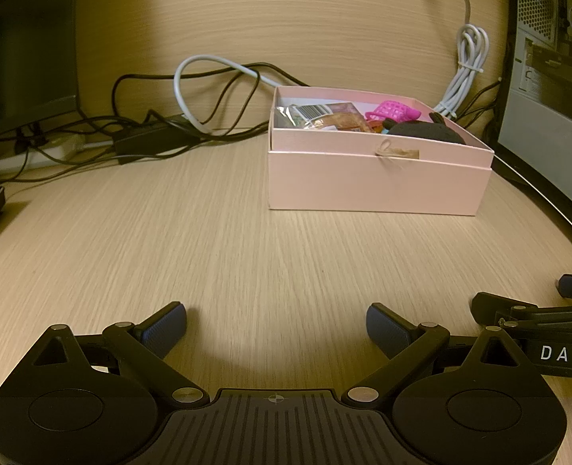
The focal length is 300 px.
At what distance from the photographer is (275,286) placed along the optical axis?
180 mm

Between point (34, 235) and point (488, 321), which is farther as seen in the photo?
point (34, 235)

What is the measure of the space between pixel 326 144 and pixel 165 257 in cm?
14.1

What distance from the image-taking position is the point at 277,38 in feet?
1.108

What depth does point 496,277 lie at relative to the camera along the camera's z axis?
0.187 m

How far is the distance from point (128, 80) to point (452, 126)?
1.377ft

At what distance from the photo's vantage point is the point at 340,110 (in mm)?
270

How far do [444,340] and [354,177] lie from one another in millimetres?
164

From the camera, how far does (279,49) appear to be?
1.139 ft

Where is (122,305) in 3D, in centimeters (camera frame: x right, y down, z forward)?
(-9.9, 4.5, 16.0)

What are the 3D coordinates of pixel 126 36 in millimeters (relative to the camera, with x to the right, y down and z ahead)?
(-220, -276, 307)

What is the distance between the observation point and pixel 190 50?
0.336m

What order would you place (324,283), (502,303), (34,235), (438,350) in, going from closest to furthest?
(438,350) < (502,303) < (324,283) < (34,235)

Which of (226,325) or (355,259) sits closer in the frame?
(226,325)

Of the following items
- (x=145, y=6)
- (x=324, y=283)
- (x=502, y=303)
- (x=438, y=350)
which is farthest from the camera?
(x=145, y=6)

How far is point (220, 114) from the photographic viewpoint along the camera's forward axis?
0.394 m

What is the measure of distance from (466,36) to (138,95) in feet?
1.560

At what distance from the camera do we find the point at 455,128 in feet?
0.847

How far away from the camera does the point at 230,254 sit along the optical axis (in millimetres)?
202

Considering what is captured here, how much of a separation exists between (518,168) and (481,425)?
39.6 cm

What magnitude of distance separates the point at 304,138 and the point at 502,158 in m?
0.319

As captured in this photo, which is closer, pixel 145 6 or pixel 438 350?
pixel 438 350

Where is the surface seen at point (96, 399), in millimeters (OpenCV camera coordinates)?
(-43, 38, 51)
